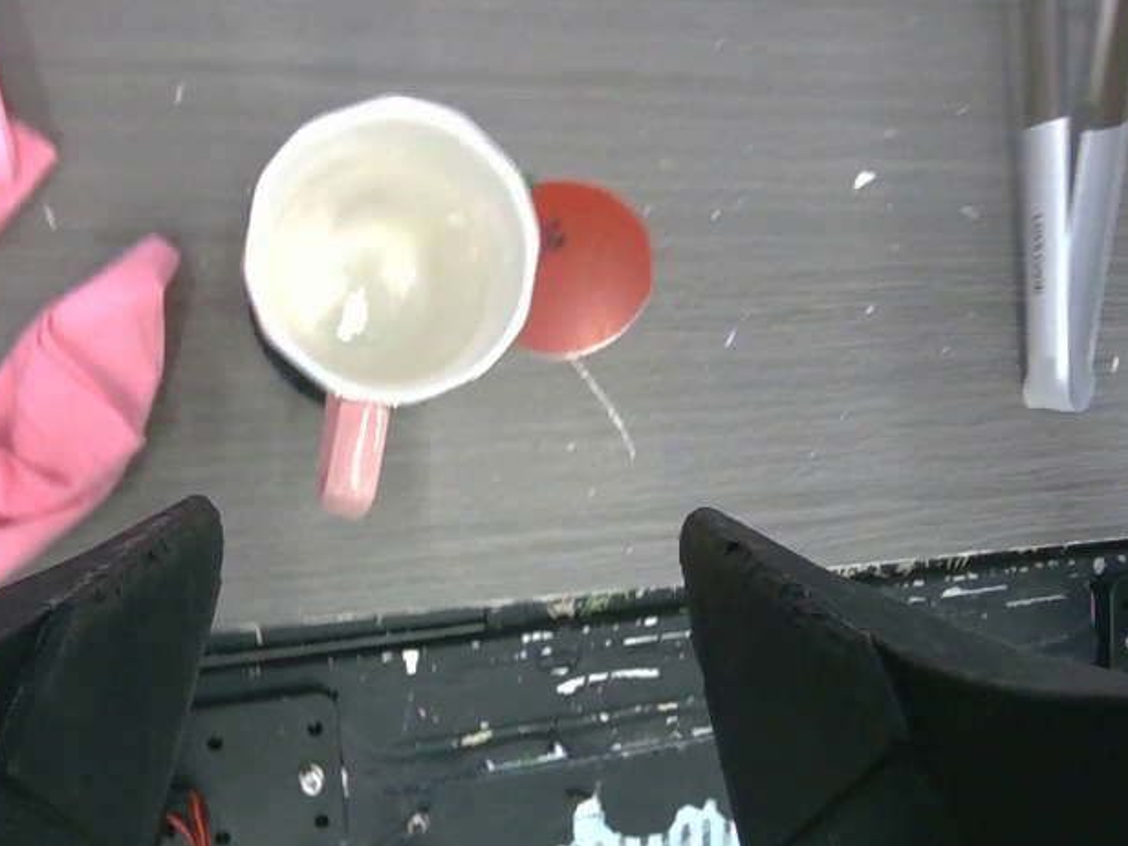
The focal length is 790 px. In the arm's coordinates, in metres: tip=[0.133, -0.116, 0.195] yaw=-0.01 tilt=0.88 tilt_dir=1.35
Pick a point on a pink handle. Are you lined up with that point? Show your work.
Pink handle: at (354, 418)
Going straight down, the gripper lands at: (379, 482)
Error right in the picture ≈ -0.007 m
Error up in the picture ≈ 0.020 m
Picture right, in the arm's axes = (cos(yaw), sin(yaw)) = (cos(-0.01), sin(-0.01)) = (1.000, -0.010)
Picture up, in the arm's axes = (-sin(yaw), cos(yaw)) = (0.010, 1.000)
Move = error right × picture right + error up × picture up = -0.007 × (1.000, -0.010) + 0.020 × (0.010, 1.000) = (-0.007, 0.020) m
Goal = tip + move = (0.133, -0.116) + (-0.007, 0.020) = (0.126, -0.096) m
Length of the move = √((-0.007)² + 0.020²) = 0.021 m
Lined up (within 0.02 m)? 0.021 ≥ 0.02, so no
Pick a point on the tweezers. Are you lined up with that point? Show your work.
Tweezers: at (1072, 207)
Going straight down, the gripper lands at: (379, 482)
Error right in the picture ≈ 0.348 m
Error up in the picture ≈ 0.121 m
Picture right, in the arm's axes = (cos(yaw), sin(yaw)) = (cos(-0.01), sin(-0.01)) = (1.000, -0.010)
Picture up, in the arm's axes = (-sin(yaw), cos(yaw)) = (0.010, 1.000)
Move = error right × picture right + error up × picture up = 0.348 × (1.000, -0.010) + 0.121 × (0.010, 1.000) = (0.349, 0.118) m
Goal = tip + move = (0.133, -0.116) + (0.349, 0.118) = (0.482, 0.002) m
Length of the move = √(0.349² + 0.118²) = 0.368 m
Lined up (within 0.02 m)? 0.368 ≥ 0.02, so no
